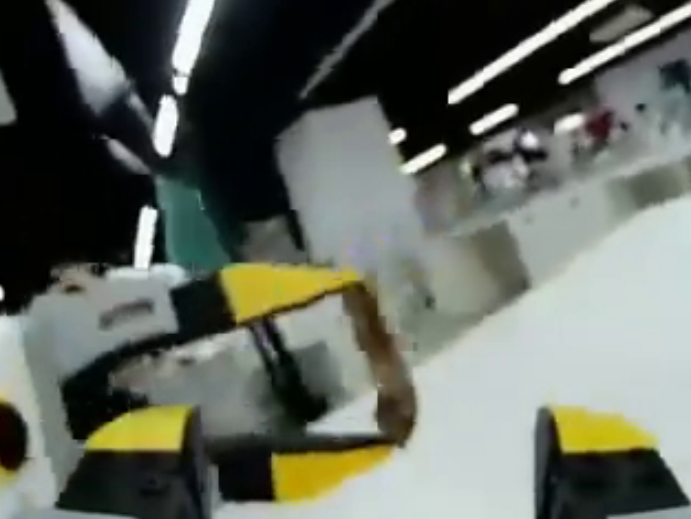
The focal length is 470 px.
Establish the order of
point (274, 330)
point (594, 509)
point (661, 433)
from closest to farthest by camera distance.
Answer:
point (594, 509)
point (661, 433)
point (274, 330)

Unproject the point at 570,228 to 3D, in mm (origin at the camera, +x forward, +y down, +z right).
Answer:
(2709, -171, 1412)

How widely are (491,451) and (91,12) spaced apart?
10.521ft

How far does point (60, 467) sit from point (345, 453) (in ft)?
0.360

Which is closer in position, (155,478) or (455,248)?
(155,478)

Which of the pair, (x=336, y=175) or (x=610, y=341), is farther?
(x=336, y=175)

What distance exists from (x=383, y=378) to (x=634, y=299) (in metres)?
0.478

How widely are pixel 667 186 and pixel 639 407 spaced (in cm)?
277.8

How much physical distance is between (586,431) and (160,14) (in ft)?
11.034

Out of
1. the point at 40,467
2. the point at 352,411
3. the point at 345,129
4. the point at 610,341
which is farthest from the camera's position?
the point at 345,129

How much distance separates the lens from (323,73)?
4397mm

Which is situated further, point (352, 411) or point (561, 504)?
point (352, 411)

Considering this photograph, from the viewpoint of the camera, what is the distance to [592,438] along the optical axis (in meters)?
0.086

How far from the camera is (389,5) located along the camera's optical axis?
3.491m

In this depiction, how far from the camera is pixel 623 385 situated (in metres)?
0.329

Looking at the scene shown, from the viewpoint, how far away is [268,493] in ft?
0.556

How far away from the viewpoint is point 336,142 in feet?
16.039

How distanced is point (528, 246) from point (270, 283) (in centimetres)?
307.2

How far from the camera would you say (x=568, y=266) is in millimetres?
857

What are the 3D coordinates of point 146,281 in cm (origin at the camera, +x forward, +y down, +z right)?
(17.6, 1.0, -7.9)

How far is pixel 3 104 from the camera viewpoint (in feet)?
7.571

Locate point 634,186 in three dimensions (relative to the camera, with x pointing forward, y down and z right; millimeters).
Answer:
(2450, -408, 1762)

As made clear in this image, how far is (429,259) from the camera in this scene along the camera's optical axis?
3.859 metres
